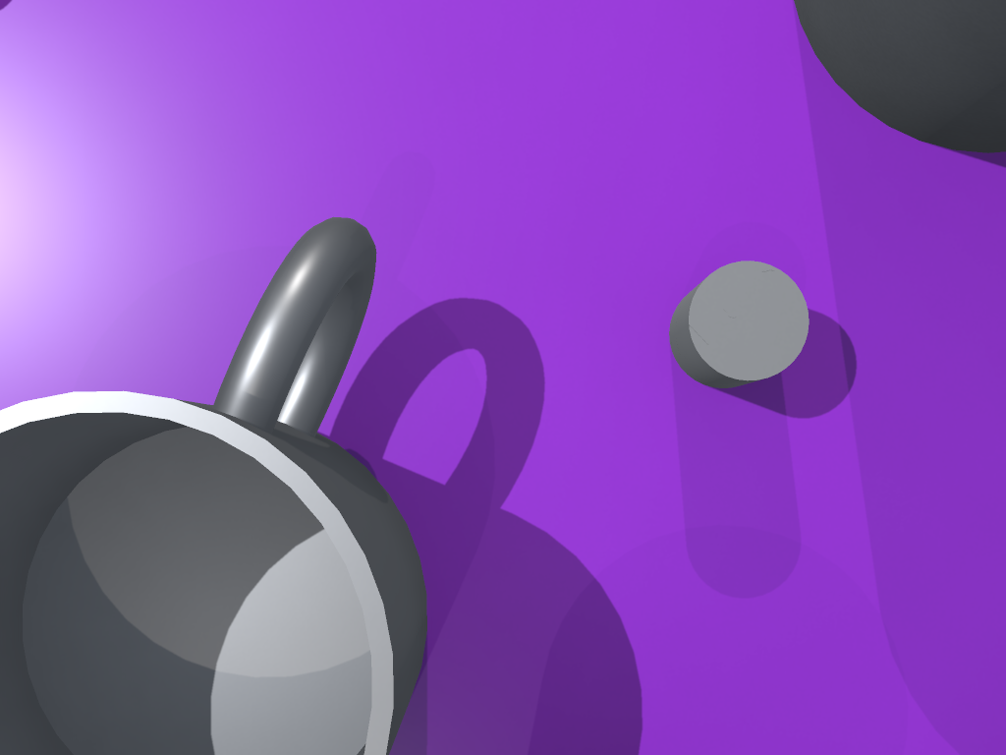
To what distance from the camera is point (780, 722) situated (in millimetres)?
259

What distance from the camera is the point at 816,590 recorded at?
0.260 m

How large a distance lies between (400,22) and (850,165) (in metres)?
0.096

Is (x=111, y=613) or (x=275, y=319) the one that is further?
(x=111, y=613)

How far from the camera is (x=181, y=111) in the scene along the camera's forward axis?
266 millimetres

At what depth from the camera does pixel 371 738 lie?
0.596ft

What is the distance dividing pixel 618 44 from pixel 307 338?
0.352 ft

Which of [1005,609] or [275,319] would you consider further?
[1005,609]

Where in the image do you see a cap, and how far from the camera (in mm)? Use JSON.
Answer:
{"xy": [739, 325], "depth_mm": 235}

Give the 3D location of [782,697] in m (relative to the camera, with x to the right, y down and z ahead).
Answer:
(0.055, 0.063, 0.259)

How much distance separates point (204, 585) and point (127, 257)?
0.068m

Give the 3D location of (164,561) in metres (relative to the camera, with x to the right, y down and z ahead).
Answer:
(-0.066, 0.036, 0.257)

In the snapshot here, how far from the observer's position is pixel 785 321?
0.235 meters

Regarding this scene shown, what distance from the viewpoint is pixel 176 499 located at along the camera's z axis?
0.258m

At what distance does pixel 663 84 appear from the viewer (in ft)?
0.874

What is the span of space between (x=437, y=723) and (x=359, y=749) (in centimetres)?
1.6

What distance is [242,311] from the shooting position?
0.264m
